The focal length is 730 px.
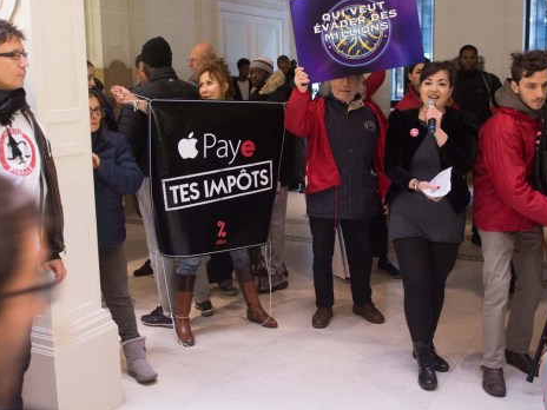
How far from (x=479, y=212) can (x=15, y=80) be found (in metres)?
1.97

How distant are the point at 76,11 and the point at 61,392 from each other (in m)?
1.44

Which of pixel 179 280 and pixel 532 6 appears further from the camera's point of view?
pixel 532 6

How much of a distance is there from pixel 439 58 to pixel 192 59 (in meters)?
6.77

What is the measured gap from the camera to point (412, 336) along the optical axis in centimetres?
334

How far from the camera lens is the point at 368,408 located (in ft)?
10.1

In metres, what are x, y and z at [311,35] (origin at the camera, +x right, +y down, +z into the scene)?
(0.19, -0.82, 3.54)

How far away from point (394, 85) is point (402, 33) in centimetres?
762

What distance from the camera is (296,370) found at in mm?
3480

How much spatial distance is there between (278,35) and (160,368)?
8.43 m

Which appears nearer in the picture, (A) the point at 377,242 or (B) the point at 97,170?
(B) the point at 97,170

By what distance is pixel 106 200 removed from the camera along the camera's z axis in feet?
10.7

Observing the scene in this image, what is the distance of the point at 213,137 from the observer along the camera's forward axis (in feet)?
12.3

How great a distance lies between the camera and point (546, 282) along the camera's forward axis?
187 inches

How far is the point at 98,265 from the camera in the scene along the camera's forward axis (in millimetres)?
3052

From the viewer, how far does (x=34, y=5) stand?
257cm

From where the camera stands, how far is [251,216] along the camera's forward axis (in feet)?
13.0

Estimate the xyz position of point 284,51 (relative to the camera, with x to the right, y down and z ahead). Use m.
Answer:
(0.18, -2.41, 11.42)

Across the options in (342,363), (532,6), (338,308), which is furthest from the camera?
(532,6)

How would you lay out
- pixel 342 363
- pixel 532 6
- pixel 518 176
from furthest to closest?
pixel 532 6 > pixel 342 363 > pixel 518 176

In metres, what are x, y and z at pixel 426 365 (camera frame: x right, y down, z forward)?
(0.68, 0.72, 3.28)

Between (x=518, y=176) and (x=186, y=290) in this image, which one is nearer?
(x=518, y=176)

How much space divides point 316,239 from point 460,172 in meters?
1.06
